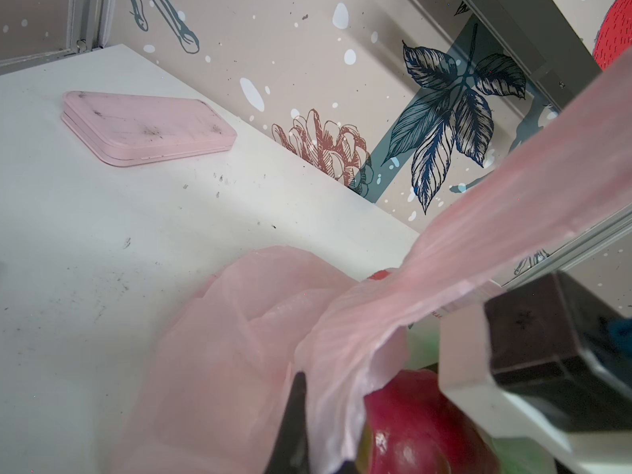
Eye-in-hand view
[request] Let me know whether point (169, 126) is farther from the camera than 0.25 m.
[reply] Yes
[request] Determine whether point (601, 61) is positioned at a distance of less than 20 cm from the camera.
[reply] No
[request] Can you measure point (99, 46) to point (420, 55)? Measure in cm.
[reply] 58.3 cm
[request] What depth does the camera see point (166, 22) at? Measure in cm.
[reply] 45.2 cm
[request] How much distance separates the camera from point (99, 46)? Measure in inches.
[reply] 17.9 in
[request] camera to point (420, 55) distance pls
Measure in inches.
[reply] 20.1 in
